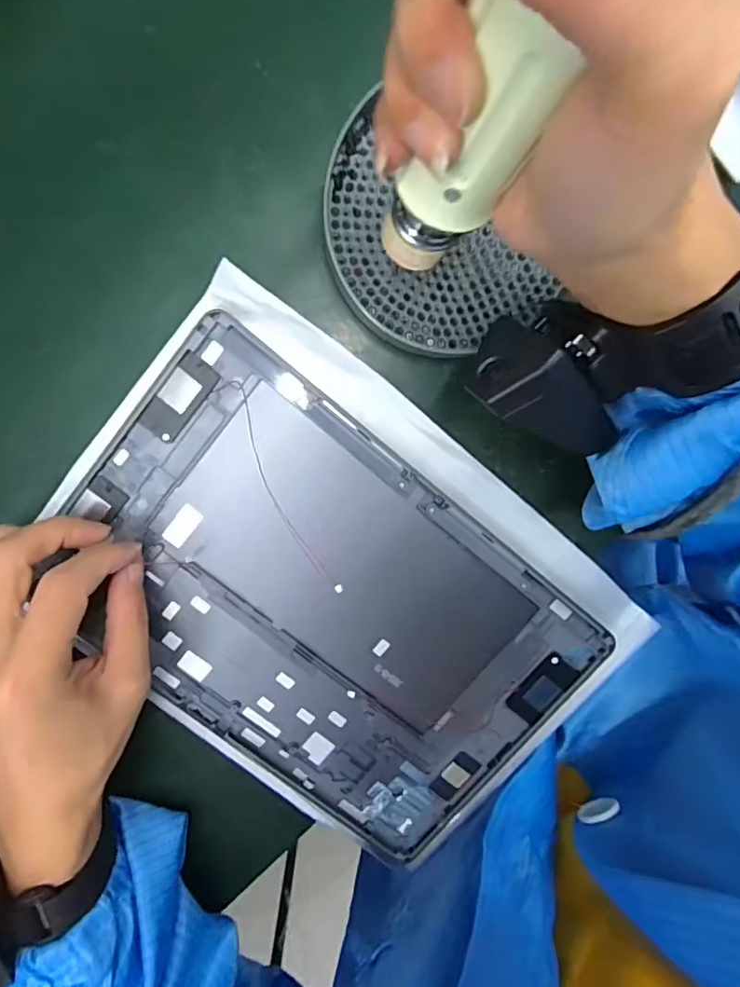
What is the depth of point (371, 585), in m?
0.260
